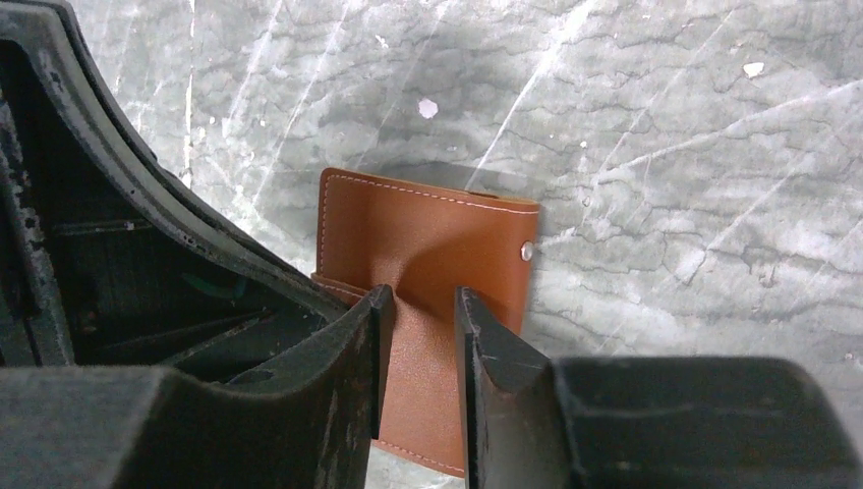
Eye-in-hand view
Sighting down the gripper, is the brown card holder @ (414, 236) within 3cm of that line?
Yes
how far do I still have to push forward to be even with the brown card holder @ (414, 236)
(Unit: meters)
0.017m
